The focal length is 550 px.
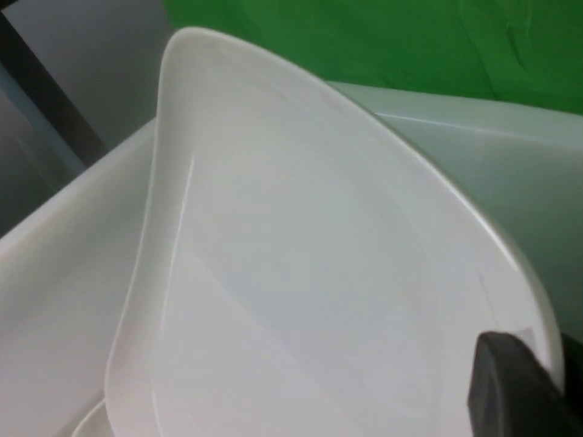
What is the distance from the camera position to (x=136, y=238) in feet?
1.39

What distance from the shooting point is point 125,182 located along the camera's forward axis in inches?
16.04

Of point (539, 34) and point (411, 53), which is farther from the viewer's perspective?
point (411, 53)

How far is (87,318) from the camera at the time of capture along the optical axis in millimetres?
416

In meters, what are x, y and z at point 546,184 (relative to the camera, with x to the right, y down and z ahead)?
(0.122, -0.016, 0.258)

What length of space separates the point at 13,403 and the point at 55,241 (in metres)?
0.12

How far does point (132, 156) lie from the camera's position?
0.41m

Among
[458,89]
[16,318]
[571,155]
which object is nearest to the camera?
[571,155]

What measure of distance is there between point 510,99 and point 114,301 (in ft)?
1.02

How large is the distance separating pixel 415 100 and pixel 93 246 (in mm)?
249

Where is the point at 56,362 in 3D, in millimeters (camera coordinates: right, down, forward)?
(-172, 106, 413)

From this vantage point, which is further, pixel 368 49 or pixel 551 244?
pixel 368 49

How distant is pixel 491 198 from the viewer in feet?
0.95

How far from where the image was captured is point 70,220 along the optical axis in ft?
1.28

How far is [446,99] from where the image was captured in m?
0.30

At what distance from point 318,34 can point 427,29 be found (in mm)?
87

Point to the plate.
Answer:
[297,254]

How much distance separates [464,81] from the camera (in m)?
0.31
